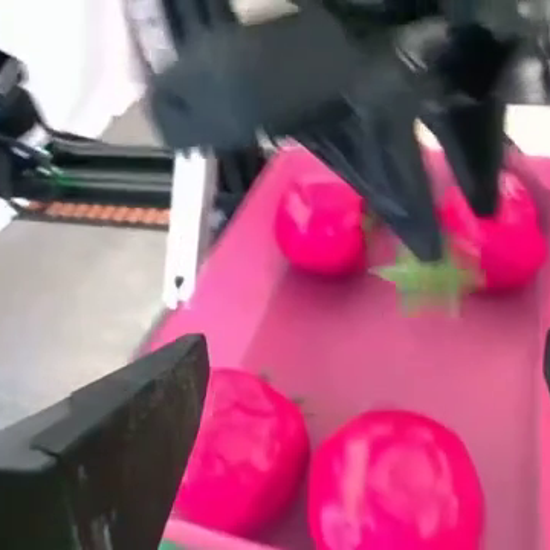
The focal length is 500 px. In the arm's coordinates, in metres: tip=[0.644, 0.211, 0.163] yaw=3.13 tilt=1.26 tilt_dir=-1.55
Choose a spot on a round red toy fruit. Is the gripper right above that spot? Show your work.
Round red toy fruit: pixel (394, 489)
Where the gripper would land: (384, 542)
Error right in the picture ≈ 0.005 m
Error up in the picture ≈ 0.018 m
Picture right, in the arm's axes = (cos(yaw), sin(yaw)) = (cos(3.13), sin(3.13)) = (-1.000, 0.012)
Picture up, in the arm's axes = (-sin(yaw), cos(yaw)) = (-0.012, -1.000)
Move = error right × picture right + error up × picture up = 0.005 × (-1.000, 0.012) + 0.018 × (-0.012, -1.000) = (-0.005, -0.018) m
New position = tip + move = (0.644, 0.211) + (-0.005, -0.018) = (0.639, 0.193) m
Length of the move = √((-0.005)² + (-0.018)²) = 0.019 m
Lined up (within 0.02 m)? 0.019 < 0.02, so yes
